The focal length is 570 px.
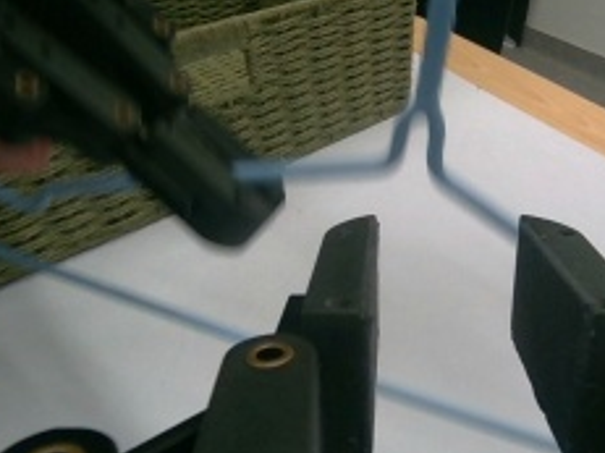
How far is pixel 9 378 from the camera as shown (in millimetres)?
335

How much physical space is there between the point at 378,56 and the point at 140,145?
1.051 ft

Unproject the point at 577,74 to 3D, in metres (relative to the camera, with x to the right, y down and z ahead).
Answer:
(0.875, -0.488, 1.710)

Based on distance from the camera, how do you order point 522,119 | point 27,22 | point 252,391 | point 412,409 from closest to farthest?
point 252,391
point 27,22
point 412,409
point 522,119

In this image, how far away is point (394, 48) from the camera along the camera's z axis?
0.46 m

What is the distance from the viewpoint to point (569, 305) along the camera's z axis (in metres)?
0.07

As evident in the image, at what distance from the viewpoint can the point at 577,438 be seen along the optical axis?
7.3 centimetres

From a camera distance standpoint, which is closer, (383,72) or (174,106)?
(174,106)

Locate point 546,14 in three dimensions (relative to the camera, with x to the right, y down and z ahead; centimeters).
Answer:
(78.3, -68.6, 174.5)

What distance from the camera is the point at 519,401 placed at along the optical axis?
11.58 inches

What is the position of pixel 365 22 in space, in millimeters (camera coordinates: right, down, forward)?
(49, -154, 431)

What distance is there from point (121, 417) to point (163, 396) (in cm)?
2.2

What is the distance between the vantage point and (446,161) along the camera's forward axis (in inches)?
17.68

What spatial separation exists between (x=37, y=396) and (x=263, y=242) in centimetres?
15.6

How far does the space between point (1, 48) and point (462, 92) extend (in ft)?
1.41

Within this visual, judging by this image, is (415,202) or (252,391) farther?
(415,202)

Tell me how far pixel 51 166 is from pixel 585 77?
5.758 feet

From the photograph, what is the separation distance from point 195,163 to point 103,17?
0.05m

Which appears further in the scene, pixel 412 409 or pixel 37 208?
pixel 37 208

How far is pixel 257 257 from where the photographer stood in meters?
0.39

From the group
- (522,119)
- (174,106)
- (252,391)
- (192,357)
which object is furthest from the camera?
(522,119)

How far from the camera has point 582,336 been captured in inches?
2.75

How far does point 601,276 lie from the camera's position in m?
0.07
